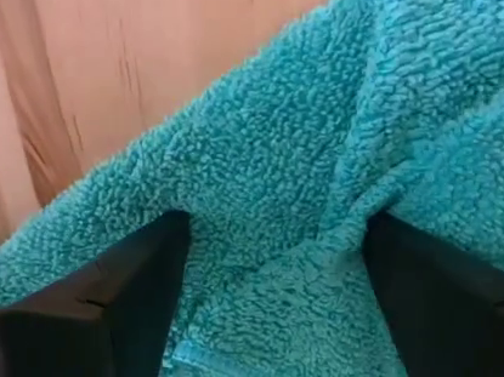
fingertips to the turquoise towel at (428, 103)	50 mm
